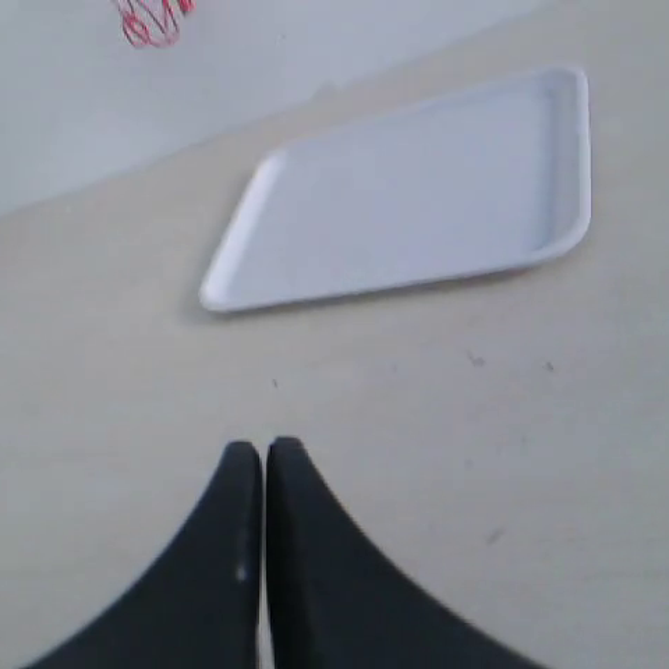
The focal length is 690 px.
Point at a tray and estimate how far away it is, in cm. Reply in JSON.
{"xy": [417, 195], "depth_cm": 47.9}
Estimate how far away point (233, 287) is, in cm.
50.7
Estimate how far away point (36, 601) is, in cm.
38.4
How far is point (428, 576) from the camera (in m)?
0.287
